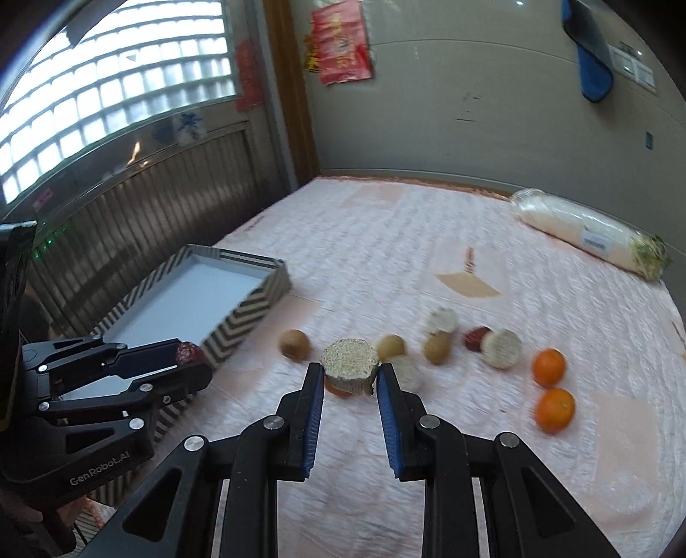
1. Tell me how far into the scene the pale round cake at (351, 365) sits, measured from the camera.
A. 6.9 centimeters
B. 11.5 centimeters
B
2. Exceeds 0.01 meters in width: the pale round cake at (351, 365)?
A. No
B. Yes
B
